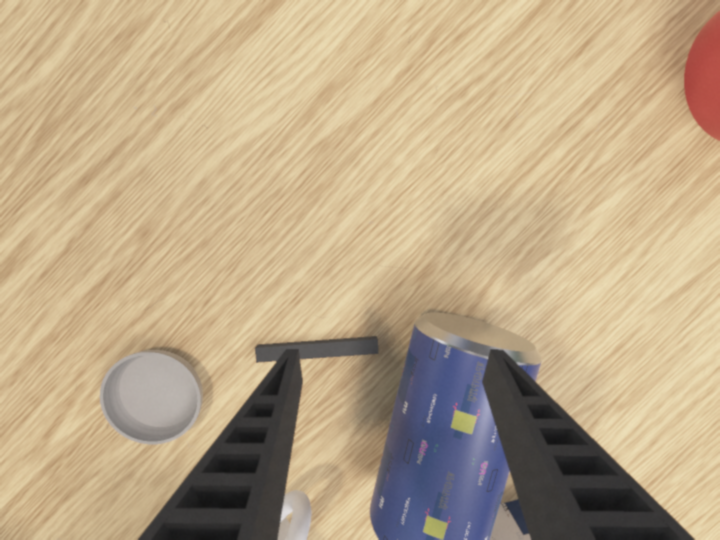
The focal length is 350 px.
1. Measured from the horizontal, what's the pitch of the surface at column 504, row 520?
90°
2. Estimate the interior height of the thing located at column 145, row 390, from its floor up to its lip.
1 cm
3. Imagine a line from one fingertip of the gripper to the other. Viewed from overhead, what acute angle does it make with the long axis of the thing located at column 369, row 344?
3°
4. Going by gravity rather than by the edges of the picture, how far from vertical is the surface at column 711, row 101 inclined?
15°
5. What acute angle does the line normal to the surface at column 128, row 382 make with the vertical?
0°
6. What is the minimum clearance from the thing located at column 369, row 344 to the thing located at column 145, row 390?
3 cm
